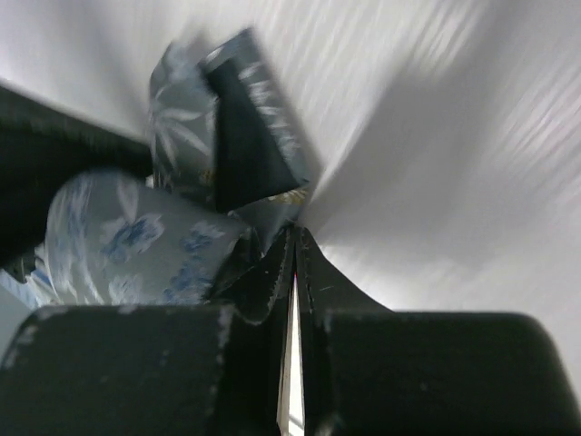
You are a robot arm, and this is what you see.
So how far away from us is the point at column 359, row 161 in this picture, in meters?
About 0.141 meters

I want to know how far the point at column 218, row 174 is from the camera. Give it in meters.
About 0.159 meters

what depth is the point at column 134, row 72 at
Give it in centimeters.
About 17.2 centimeters

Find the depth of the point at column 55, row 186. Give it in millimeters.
About 131 millimeters

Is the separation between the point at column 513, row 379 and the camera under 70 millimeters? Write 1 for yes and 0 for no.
1

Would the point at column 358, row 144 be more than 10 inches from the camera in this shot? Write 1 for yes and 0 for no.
0

